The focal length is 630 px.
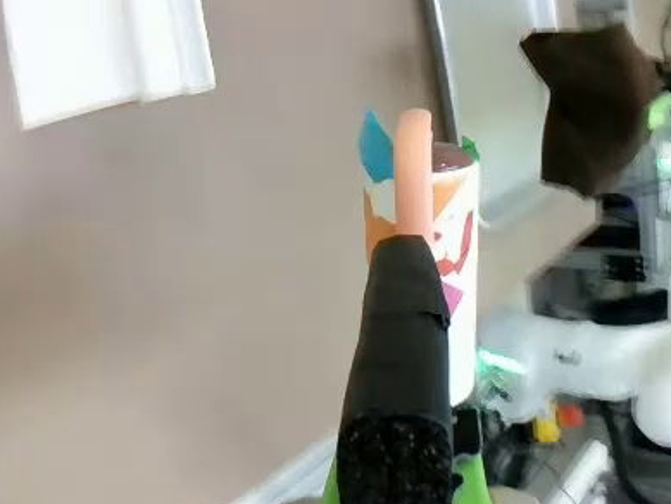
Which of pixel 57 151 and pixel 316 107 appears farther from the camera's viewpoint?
pixel 316 107

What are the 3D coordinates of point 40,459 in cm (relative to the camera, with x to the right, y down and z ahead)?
(-20.3, 14.2, 38.1)

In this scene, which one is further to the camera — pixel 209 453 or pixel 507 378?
pixel 507 378

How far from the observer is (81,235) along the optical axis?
398 millimetres

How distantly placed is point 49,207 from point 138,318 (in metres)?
0.104

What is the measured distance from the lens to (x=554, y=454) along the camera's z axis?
1.196 metres

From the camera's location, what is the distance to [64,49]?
0.343 m

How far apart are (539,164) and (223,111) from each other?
0.527 m

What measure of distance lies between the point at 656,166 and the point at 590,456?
40.80 inches

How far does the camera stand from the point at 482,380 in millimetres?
1003

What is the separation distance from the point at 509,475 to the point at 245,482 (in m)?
0.754

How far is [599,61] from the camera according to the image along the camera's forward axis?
471mm

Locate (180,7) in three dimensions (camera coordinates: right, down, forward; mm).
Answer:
(-94, -147, 351)

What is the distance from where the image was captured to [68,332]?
0.395 m

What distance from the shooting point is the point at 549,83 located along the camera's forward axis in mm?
505

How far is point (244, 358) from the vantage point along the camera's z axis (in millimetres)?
504

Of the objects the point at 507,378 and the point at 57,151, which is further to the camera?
the point at 507,378

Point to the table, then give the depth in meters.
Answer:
[9,283], 0.363 meters

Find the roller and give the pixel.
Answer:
(442, 251)
